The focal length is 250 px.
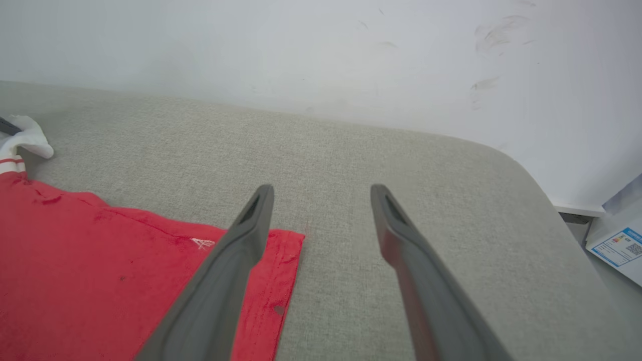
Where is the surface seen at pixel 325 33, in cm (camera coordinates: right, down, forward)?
(1.3, -26.8, 44.9)

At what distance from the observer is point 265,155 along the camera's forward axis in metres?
0.285

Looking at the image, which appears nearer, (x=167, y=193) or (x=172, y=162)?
(x=167, y=193)

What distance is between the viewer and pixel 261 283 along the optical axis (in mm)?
176

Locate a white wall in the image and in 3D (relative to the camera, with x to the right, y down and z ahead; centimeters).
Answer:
[321, 50], at (0.5, -24.7, 47.0)

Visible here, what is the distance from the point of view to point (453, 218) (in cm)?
24.5

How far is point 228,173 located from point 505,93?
1.769ft

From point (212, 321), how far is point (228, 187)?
198mm

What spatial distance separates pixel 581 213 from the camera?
651 mm

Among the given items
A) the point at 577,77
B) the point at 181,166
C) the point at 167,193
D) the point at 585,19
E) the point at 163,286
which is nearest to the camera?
the point at 163,286

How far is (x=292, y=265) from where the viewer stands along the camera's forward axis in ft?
0.609

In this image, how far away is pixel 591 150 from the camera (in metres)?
0.532

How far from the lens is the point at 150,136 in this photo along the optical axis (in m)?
0.295

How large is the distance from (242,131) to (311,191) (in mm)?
140

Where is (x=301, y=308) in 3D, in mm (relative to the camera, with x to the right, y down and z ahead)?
(-13, 92, 173)

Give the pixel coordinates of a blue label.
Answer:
[620,246]

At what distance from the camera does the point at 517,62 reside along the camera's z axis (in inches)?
17.17

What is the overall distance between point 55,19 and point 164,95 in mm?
260

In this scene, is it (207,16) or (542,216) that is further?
(207,16)
